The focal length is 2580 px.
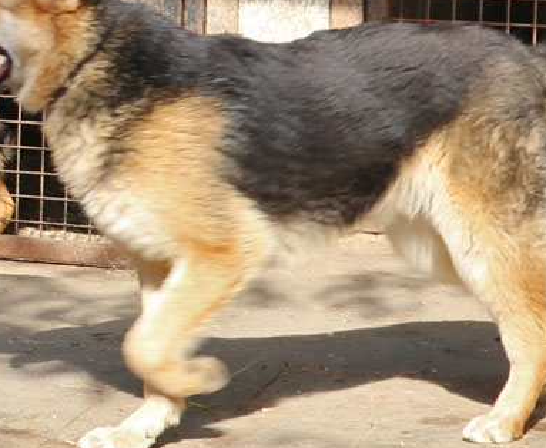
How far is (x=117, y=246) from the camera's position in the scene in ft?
28.4

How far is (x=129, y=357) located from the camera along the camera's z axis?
26.6ft

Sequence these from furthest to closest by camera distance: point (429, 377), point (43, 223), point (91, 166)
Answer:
point (43, 223), point (429, 377), point (91, 166)

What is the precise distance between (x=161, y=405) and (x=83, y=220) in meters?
8.30

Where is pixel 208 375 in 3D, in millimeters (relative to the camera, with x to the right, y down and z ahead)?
(-204, 483, 8202)

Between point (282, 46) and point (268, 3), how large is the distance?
485 cm

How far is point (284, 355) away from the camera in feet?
35.3

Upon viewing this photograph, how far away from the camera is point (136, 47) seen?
854 cm

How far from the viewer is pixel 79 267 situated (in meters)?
13.9

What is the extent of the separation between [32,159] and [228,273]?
450 inches

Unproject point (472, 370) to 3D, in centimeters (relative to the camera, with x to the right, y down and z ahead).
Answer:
(81, 59, 1046)

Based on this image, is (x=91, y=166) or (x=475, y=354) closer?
(x=91, y=166)

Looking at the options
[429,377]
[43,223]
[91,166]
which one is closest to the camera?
[91,166]

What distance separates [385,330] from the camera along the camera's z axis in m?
11.6

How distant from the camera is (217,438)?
8.81 metres

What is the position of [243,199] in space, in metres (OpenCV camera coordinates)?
(-0.10, -0.08, 8.49)

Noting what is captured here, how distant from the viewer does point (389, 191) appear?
355 inches

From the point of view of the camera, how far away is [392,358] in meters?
10.7

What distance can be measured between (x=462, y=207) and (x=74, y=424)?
155 centimetres

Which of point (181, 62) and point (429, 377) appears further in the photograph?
point (429, 377)

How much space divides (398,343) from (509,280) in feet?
7.68

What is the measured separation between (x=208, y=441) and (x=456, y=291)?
4181 mm
